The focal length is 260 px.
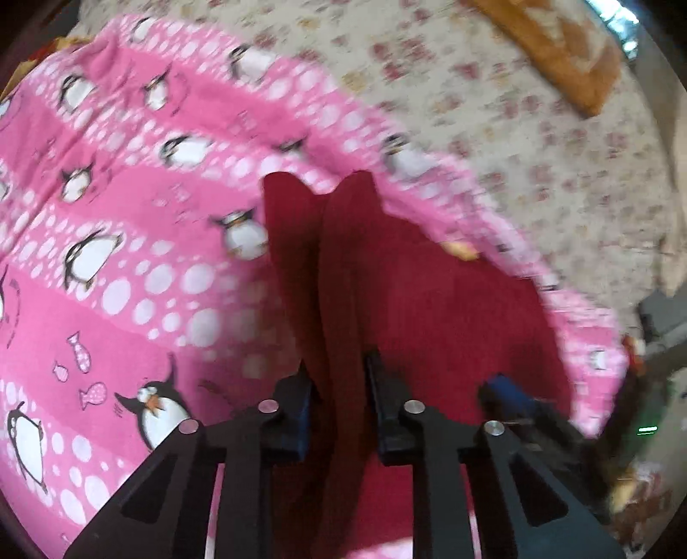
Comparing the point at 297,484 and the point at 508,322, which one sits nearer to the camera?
the point at 297,484

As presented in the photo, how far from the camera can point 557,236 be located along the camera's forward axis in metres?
0.31

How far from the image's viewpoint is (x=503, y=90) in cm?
22.0

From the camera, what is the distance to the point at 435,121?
238 mm

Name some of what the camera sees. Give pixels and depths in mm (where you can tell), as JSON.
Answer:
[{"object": "blanket", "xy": [128, 258], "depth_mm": 129}, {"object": "orange quilted cushion", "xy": [558, 56]}]

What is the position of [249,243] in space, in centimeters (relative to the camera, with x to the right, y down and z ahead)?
(-6.9, -3.3, 18.2)

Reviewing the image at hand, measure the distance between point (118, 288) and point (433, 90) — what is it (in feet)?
1.12

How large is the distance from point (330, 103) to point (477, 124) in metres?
0.18

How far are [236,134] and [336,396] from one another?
0.26 metres

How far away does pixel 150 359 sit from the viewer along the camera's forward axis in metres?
0.11

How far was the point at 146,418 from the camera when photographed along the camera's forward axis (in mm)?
97

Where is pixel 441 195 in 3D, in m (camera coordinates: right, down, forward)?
(0.105, -0.099, 0.259)

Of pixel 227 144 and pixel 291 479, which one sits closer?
pixel 291 479

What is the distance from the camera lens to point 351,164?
241mm

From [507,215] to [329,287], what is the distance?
0.954 feet

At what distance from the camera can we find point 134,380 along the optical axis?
10.3 centimetres

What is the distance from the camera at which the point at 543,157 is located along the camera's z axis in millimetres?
269

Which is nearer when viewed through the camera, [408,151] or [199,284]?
[199,284]
